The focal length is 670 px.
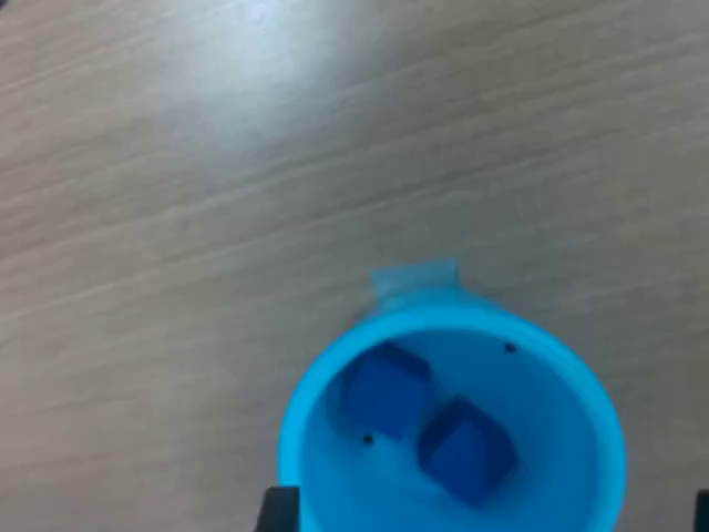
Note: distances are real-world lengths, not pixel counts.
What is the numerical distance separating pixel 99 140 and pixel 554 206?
0.573ft

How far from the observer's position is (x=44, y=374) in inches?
11.13

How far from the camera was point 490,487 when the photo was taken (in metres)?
0.24

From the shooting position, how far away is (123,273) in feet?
0.89

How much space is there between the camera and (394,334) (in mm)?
191

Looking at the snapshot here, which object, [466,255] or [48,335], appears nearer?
[466,255]

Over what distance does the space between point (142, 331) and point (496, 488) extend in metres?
0.15

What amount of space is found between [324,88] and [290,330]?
95 millimetres

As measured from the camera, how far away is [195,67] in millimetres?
254

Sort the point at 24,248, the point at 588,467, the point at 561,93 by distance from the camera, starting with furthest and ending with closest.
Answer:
the point at 24,248, the point at 561,93, the point at 588,467

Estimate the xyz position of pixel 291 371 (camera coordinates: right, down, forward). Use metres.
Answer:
(-0.025, 0.042, 0.273)

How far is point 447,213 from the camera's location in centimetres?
25.7

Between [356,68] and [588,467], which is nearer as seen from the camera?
[588,467]

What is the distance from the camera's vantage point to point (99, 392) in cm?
28.2

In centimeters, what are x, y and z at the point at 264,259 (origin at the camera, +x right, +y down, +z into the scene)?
(-3.5, -0.3, 26.6)

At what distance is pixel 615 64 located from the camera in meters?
0.24

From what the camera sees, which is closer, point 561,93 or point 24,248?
point 561,93

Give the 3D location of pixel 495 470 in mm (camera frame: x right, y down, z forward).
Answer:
(50, 72, 241)

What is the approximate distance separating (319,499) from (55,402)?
0.13 m

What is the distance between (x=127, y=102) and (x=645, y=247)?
7.93 inches

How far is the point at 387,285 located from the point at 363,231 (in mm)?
23

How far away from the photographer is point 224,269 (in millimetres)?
268

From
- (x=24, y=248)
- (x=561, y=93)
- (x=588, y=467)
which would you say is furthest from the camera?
(x=24, y=248)
